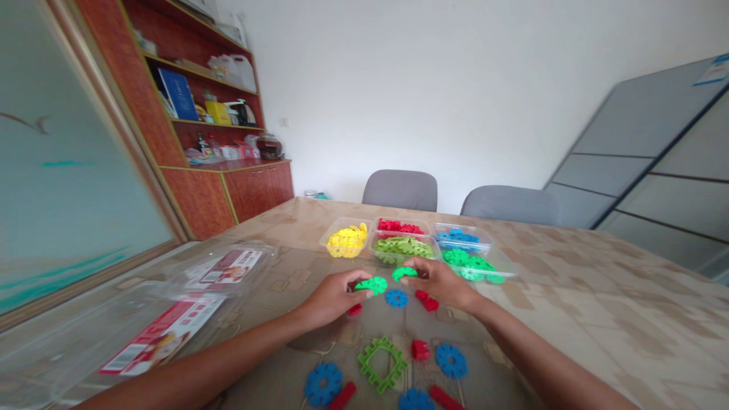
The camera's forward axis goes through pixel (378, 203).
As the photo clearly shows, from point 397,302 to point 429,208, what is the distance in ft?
2.410

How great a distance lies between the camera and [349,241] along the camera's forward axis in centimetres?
44.0

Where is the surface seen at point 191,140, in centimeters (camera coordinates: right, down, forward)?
(-134.7, -59.7, 128.9)

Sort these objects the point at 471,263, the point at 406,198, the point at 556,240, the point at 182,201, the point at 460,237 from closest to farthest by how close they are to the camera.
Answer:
the point at 471,263
the point at 460,237
the point at 556,240
the point at 406,198
the point at 182,201

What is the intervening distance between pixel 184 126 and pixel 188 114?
25.8 centimetres

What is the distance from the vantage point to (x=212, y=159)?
1347mm

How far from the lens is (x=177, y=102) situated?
3.197 ft

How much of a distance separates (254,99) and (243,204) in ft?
3.837

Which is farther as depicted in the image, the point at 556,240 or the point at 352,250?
the point at 556,240

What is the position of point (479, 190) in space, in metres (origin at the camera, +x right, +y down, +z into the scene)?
(0.435, -0.067, 0.771)

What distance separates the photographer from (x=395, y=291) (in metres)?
0.342

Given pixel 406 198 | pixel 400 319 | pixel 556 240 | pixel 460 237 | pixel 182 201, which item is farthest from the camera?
pixel 182 201

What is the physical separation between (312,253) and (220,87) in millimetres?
1763

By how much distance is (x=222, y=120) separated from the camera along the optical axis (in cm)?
129.2

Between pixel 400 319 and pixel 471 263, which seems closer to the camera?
pixel 400 319

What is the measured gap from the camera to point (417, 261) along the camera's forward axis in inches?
12.35

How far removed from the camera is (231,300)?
293mm

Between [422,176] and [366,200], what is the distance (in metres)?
0.358

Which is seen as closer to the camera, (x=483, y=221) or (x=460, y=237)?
(x=460, y=237)

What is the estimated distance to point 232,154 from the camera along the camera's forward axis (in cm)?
148.9

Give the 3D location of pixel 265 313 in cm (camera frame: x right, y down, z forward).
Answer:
(-18.0, 23.5, 28.6)

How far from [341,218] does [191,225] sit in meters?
1.558

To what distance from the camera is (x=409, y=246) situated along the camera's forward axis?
0.411 m
